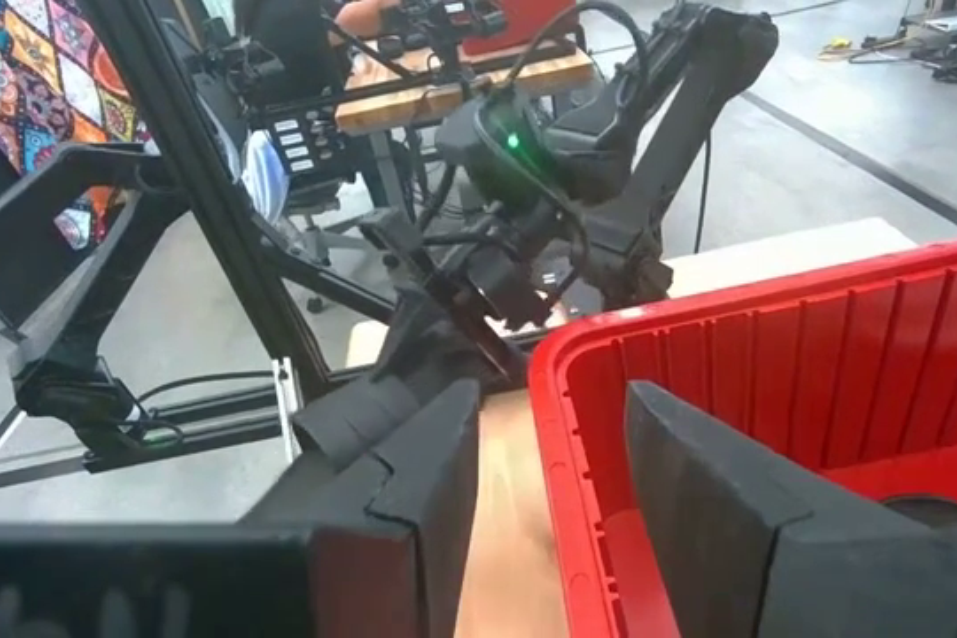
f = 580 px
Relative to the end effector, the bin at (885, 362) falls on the right.
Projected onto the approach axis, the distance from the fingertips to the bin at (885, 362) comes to 284 mm.
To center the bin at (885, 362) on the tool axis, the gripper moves 266 mm right and 121 mm down.
